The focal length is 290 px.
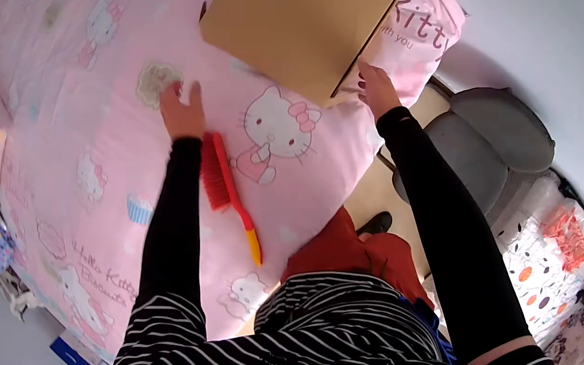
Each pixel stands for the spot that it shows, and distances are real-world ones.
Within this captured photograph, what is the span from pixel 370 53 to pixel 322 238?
424 millimetres

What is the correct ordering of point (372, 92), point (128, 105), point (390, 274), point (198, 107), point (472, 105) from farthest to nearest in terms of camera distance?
point (472, 105) → point (128, 105) → point (390, 274) → point (198, 107) → point (372, 92)

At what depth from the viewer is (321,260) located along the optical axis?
0.59 m

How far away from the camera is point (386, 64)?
54.8cm

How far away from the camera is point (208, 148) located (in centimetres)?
62.9

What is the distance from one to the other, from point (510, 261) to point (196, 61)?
4.420 ft

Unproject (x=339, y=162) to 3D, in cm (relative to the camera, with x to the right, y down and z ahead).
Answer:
(10.5, -4.5, 62.6)

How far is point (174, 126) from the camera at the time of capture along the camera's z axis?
1.594ft

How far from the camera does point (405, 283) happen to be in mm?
569

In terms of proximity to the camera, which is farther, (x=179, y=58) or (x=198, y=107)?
(x=179, y=58)

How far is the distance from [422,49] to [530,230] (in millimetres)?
934

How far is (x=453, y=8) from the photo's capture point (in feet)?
1.56

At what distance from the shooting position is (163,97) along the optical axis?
486 millimetres

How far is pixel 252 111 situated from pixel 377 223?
914 millimetres

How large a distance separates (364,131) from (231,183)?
328 millimetres

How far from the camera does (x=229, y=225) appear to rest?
0.72 meters

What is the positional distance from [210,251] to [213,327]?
11.55 inches

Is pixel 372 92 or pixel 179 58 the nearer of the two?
pixel 372 92

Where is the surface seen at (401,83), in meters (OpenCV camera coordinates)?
(0.236, -0.213, 0.563)

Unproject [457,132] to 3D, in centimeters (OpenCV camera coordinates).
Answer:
(55.0, -16.2, 83.1)

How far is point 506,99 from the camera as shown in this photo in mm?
602

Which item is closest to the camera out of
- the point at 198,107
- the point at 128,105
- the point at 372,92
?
the point at 372,92
